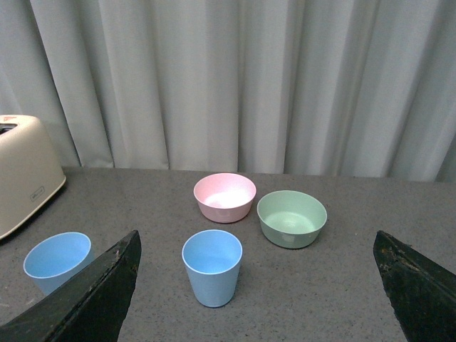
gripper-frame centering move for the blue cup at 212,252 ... 0.032 m to the left, 0.235 m down
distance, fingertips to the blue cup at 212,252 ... 0.326 m
